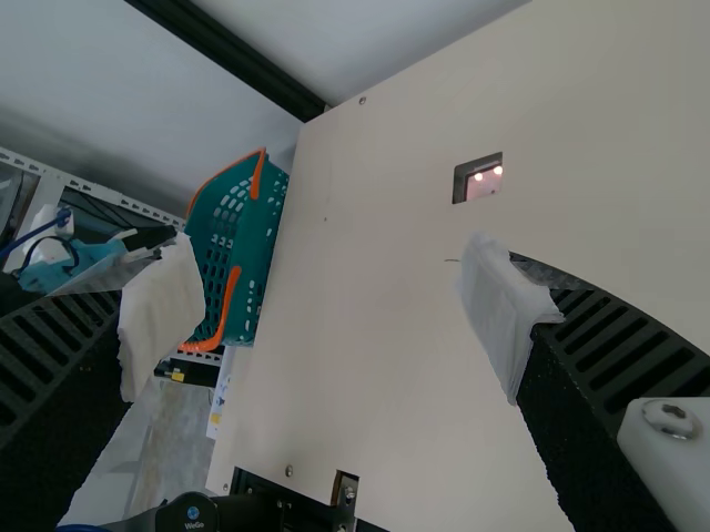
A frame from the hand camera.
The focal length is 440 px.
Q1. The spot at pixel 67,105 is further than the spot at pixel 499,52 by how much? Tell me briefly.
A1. My estimate is 0.449 m.

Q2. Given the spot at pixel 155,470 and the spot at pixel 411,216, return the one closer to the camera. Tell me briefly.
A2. the spot at pixel 411,216

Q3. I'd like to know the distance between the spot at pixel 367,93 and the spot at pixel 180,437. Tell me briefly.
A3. 2.210 m

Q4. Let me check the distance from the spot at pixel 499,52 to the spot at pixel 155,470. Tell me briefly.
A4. Approximately 2.668 m.

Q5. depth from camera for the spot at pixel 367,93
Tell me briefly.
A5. I'd estimate 0.691 m.

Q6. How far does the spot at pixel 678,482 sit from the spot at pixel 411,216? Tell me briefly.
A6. Around 0.497 m.

